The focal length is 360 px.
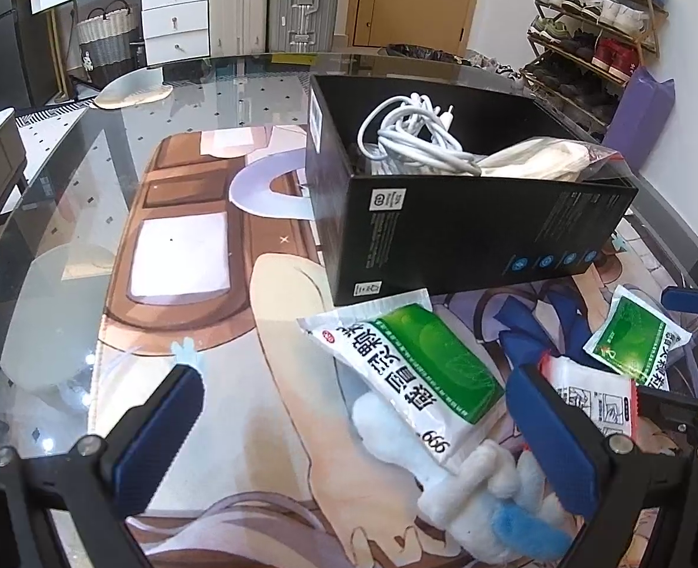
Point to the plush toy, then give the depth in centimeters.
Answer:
(482,507), 10.0 centimeters

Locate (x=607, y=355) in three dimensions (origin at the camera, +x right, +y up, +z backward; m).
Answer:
(0.145, -0.043, -0.164)

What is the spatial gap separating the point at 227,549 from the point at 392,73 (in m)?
0.595

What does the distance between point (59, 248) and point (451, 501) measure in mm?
259

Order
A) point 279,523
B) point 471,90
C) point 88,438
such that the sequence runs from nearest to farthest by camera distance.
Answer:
1. point 88,438
2. point 279,523
3. point 471,90

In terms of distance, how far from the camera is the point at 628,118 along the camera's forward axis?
101.2 cm

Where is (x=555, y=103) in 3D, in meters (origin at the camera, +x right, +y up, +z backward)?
(1.080, 0.926, -1.483)

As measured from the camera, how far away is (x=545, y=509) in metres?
0.096

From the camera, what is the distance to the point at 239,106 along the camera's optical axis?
0.338m

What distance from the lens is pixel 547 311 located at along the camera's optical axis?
18.9 cm

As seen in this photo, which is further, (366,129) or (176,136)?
(176,136)

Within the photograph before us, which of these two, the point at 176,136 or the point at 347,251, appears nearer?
the point at 347,251

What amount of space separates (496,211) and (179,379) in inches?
5.46

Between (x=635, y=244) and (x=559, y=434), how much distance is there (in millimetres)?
281

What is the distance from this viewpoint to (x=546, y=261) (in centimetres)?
18.9

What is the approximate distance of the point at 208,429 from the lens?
13.0 cm

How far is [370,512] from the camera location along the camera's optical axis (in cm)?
11.7

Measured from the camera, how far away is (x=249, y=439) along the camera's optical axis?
13.1cm
